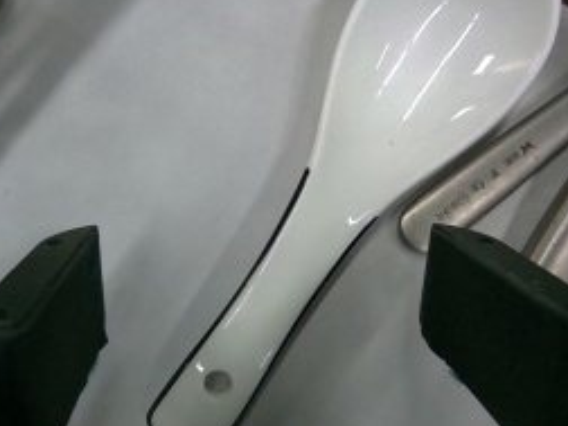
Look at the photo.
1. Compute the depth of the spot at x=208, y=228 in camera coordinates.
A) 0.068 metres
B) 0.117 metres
B
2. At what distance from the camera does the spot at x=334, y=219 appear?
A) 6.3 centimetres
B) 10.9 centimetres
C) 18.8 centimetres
B
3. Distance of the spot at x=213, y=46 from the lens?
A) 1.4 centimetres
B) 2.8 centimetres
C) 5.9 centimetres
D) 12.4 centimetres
D
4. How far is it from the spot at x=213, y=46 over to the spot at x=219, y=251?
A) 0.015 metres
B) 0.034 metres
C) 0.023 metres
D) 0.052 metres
D
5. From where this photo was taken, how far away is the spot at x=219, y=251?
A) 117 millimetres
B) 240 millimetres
A
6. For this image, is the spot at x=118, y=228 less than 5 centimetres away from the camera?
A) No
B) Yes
A
